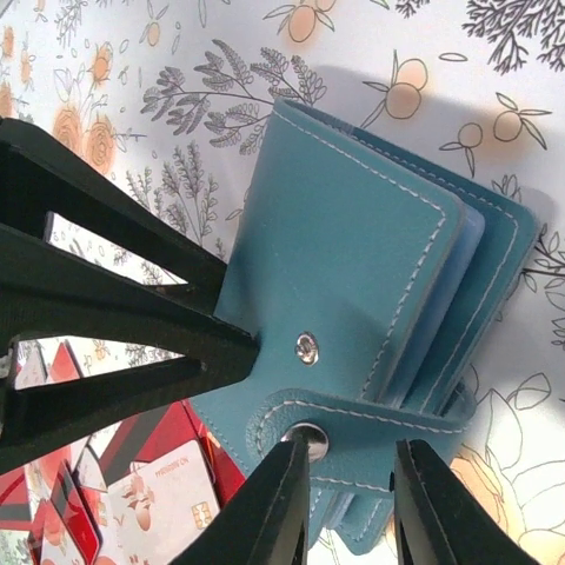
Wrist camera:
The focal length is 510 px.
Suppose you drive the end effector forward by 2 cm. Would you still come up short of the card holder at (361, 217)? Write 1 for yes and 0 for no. 1
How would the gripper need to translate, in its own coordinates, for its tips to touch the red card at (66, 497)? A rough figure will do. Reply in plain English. 16 cm to the left, 15 cm down and 12 cm forward in the hand's frame.
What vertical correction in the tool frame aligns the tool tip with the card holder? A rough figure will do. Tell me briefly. Estimate: 4 cm up.
